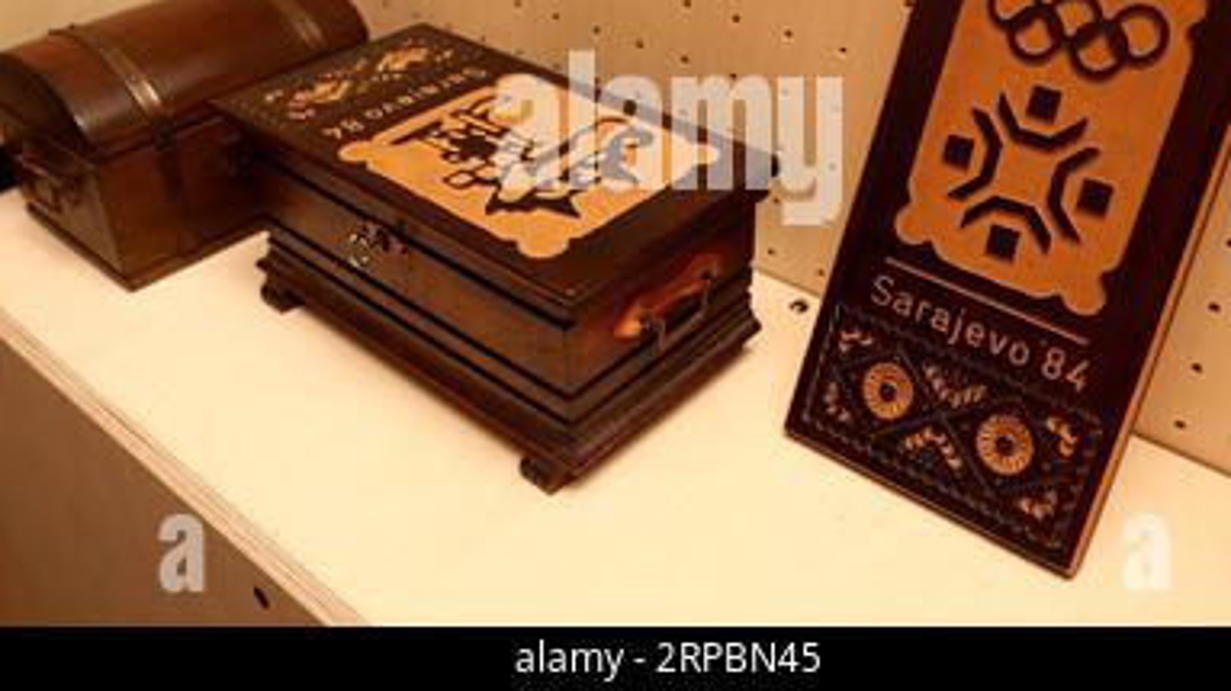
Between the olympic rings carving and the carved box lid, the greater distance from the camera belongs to the carved box lid.
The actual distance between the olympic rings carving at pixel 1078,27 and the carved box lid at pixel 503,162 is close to 27 cm.
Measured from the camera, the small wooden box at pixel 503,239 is 69 cm away.
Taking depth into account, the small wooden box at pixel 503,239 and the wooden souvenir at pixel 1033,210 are 23 cm apart.
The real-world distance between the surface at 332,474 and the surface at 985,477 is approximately 29 cm.
